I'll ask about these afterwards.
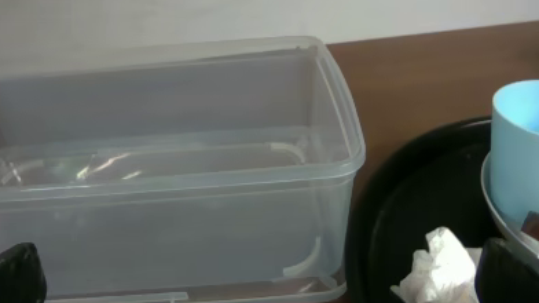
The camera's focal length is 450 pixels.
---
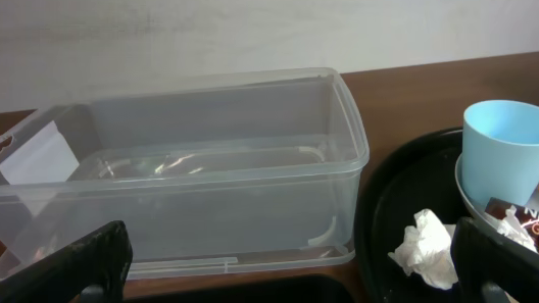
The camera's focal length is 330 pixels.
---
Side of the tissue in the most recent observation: right.
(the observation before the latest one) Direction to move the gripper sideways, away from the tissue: left.
